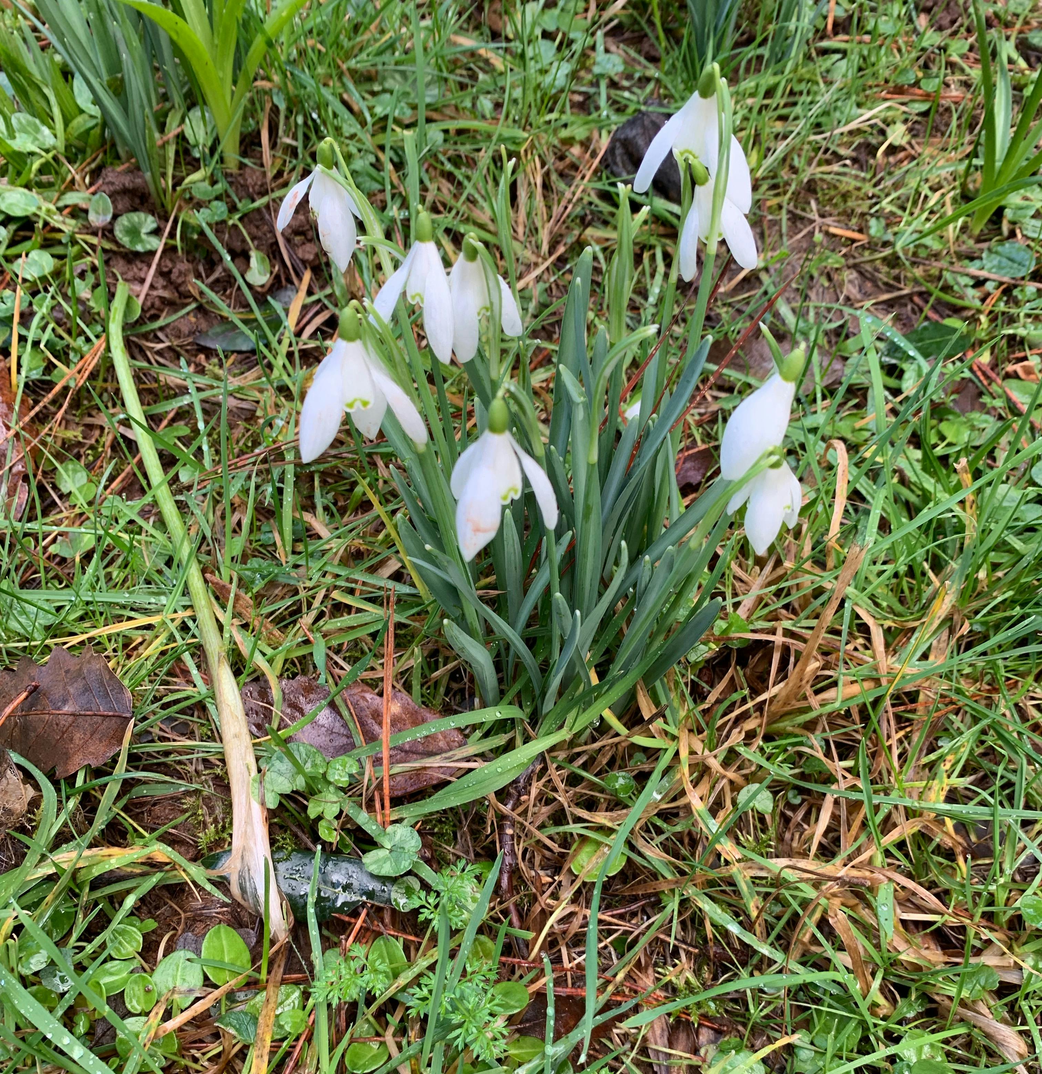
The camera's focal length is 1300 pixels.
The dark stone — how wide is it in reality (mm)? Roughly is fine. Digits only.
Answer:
25
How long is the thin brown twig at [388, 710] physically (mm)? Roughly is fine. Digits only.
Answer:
56
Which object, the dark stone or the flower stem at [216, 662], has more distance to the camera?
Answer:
dark stone
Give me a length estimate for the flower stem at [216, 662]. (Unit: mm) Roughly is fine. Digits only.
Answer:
152
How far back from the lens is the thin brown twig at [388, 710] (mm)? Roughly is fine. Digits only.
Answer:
296
